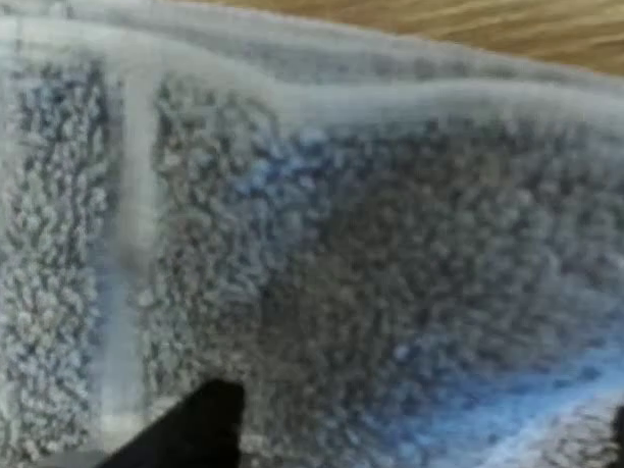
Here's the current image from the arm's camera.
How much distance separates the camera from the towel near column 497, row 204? Around 13.7 cm
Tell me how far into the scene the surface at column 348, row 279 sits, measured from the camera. Around 14.4 cm
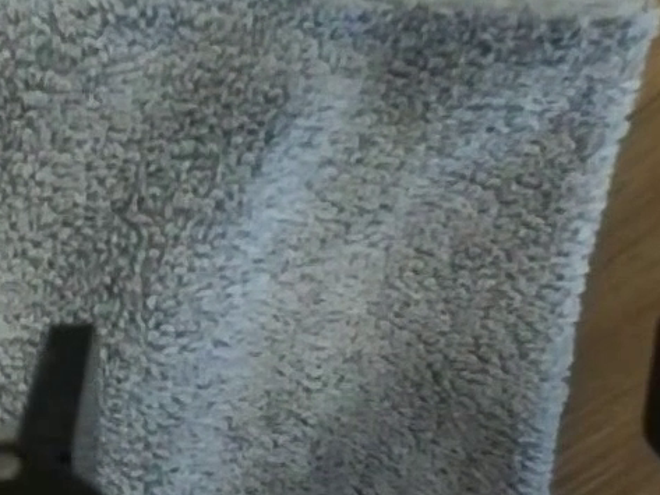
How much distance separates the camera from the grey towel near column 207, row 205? Around 19.9 cm
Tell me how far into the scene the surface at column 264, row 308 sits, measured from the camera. Around 21.0 cm
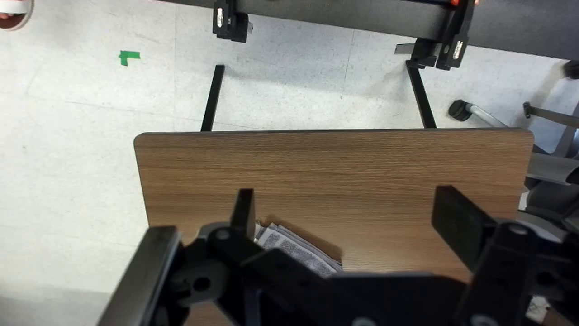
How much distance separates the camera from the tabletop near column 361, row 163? Around 53.3 cm
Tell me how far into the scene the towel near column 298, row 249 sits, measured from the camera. Around 57.1 cm
